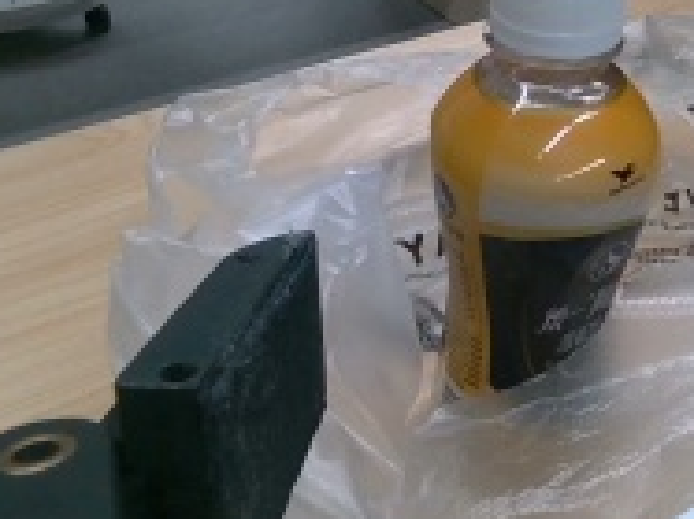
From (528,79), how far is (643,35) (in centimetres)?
16.4

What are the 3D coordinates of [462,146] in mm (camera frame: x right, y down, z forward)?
(27, -26, 186)

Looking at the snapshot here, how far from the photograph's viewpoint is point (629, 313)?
0.180 metres

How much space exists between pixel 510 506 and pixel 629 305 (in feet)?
0.174

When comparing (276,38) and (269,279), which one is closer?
(269,279)

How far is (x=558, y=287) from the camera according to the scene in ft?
0.644

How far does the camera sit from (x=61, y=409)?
0.303 metres

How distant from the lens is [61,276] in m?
0.355

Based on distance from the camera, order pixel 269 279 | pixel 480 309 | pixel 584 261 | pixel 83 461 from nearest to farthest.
pixel 83 461 < pixel 269 279 < pixel 584 261 < pixel 480 309

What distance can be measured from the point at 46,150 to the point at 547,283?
311 millimetres

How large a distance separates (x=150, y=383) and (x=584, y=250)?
0.137 metres

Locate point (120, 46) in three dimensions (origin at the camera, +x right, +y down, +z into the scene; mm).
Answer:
(-474, -458, 1814)

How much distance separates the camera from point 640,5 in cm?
52.5

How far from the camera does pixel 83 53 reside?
180.1 cm

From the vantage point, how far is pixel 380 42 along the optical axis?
1.777 metres

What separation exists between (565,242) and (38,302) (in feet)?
0.774

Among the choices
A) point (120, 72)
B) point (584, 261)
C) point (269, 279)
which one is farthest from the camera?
point (120, 72)

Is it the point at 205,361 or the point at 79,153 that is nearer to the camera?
the point at 205,361

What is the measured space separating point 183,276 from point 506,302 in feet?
0.275

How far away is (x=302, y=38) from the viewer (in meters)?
1.811

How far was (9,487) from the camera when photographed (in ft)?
0.217

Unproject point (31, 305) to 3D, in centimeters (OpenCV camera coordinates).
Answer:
(-12.3, 1.8, 34.4)

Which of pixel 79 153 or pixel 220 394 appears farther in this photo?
pixel 79 153
